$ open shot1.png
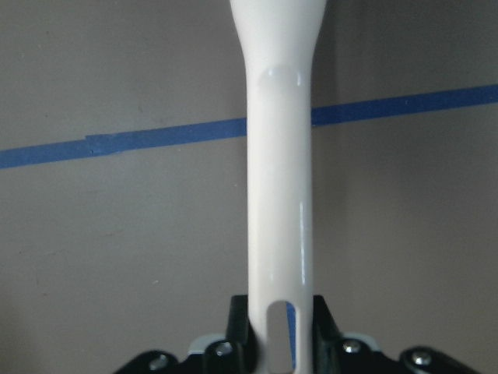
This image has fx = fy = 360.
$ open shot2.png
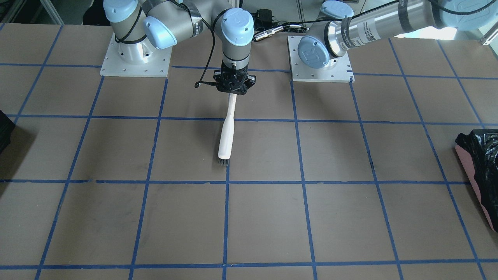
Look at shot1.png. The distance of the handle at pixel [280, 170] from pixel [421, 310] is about 17.4 cm.
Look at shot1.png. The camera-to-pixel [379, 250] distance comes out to 22.3 cm.
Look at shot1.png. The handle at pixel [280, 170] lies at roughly 13.1 cm from the camera.
